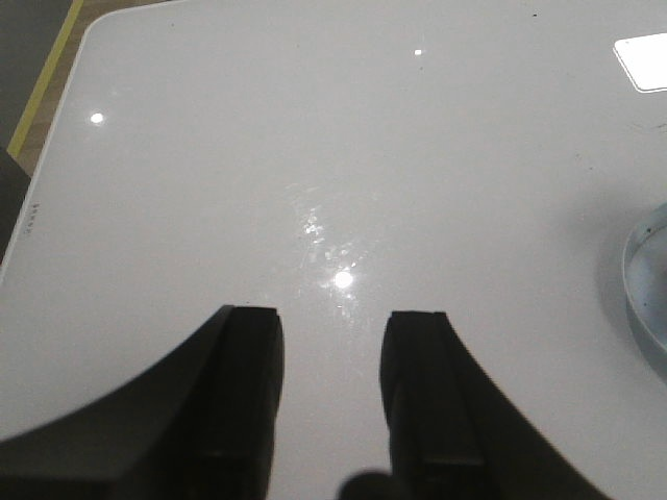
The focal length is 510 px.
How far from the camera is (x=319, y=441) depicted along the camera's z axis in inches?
15.32

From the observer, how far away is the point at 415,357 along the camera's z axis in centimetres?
9.8

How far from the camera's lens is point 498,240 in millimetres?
466

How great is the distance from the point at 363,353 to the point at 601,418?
0.179 metres

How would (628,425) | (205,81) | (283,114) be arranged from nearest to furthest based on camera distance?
(628,425), (283,114), (205,81)

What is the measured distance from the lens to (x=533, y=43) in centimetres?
61.5

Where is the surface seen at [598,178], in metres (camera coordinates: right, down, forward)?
(0.251, -0.046, 0.489)

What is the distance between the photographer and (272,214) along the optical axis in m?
0.523

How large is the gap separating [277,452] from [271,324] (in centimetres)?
31.9

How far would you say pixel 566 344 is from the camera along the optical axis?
40.4 centimetres

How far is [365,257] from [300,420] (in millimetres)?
154

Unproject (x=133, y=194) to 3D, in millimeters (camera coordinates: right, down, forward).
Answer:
(-222, -36, 568)

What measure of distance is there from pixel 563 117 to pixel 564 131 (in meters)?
0.022

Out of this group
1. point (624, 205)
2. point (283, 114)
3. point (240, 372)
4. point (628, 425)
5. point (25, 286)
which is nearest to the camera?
point (240, 372)

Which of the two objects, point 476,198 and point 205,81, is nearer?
point 476,198

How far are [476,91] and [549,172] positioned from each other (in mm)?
138

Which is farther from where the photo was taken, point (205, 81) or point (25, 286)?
point (205, 81)

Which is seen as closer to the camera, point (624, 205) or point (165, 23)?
point (624, 205)

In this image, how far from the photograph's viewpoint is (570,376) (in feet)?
1.278

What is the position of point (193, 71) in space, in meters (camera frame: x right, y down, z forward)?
(-0.187, -0.206, 0.682)

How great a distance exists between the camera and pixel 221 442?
0.078 meters

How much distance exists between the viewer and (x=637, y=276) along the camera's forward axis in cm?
42.5

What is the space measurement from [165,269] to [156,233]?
0.048m
